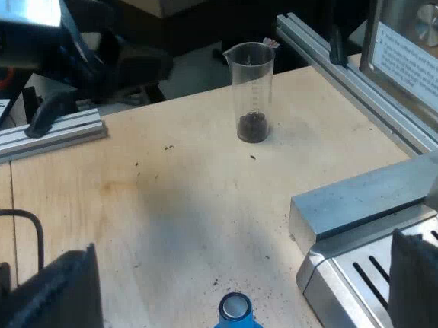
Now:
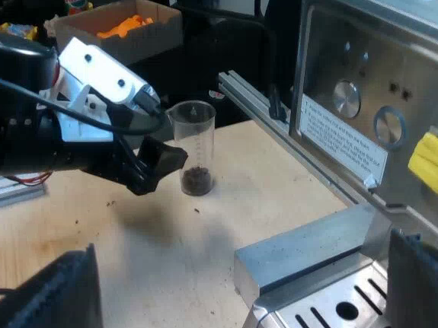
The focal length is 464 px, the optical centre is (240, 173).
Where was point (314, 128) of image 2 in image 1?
[390, 60]
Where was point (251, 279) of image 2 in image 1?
[307, 226]
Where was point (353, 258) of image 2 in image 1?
[415, 209]
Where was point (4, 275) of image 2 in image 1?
[69, 214]
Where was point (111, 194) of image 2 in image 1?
[169, 138]
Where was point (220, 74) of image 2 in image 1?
[278, 17]
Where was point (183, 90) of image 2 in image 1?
[239, 36]
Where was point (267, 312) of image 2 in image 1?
[324, 258]
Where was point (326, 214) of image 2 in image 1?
[387, 164]
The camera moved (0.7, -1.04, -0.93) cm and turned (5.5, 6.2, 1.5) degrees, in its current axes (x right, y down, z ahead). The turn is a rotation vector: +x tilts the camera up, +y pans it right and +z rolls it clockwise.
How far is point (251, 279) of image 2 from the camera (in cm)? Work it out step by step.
Match in image 1: (307, 226)
Lens distortion: small
Without the rotation = (307, 226) rotated by (-5.5, -6.2, -1.5) degrees = (259, 270)
Shift in y = 270 - 279 = -9 px, too small to triangulate
Depth by eye: about 42.7 cm
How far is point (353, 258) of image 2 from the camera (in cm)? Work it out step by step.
Match in image 1: (415, 209)
Lens distortion: small
Without the rotation = (415, 209) rotated by (-5.5, -6.2, -1.5) degrees = (363, 248)
Shift in x = 363 - 353 = 10 px
Pixels from centre = 363 - 240 = 123 px
Depth = (focal length * move right - pixels from centre * move ahead) / shift = (464 * 0.7 - 123 * (-0.93)) / 10 = (324.8 - (-114.39)) / 10 = 439.19 / 10 = 43.9 cm
